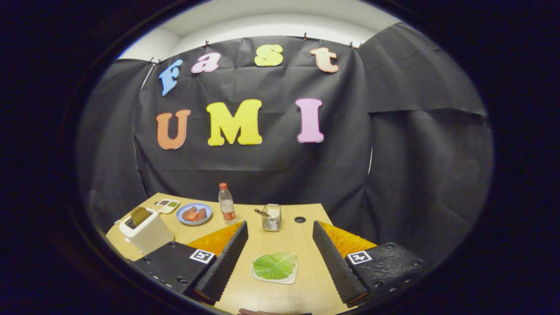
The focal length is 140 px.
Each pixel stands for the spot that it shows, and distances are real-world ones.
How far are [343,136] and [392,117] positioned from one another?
1.173 ft

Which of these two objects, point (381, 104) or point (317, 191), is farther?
point (317, 191)

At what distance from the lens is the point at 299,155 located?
0.86 meters

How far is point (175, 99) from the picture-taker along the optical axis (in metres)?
0.69

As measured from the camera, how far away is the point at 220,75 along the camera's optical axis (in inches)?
27.74

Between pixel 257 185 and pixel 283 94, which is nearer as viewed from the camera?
pixel 283 94

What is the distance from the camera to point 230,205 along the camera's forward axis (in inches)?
21.43

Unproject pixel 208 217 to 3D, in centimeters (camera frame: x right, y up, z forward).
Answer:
(-36.9, -32.2, 56.3)

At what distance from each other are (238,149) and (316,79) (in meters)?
0.73

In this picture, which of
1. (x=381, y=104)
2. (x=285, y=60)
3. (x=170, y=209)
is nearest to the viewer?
(x=170, y=209)

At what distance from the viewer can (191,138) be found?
777 millimetres

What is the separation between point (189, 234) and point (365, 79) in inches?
56.45

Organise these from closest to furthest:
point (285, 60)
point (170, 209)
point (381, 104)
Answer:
point (170, 209) < point (381, 104) < point (285, 60)

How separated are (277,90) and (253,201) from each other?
0.84m

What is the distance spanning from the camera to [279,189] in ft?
2.97

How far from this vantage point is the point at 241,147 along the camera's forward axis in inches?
32.77

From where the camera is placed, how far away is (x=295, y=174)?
0.89 meters

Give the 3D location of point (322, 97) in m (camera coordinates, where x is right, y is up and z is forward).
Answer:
(0.238, 0.448, 0.768)

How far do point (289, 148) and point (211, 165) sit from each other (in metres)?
0.52

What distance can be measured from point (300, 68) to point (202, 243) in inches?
40.39

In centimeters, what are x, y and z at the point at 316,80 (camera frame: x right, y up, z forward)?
(20.6, 59.1, 75.4)

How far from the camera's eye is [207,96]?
0.73m

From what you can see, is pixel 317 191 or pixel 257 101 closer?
pixel 257 101
